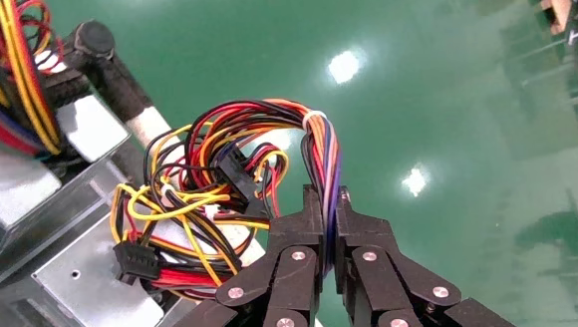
### How much distance separates the camera from the spot at (81, 29)? (Unit: meters) Roughly is fine.
0.33 m

### Estimate the camera's range to the spot at (1, 33). (Unit: meters) Roughly is fine.
0.21 m

### Estimate how far from the lens the spot at (40, 122) is. (Unit: meters) Roughly is fine.
0.23 m

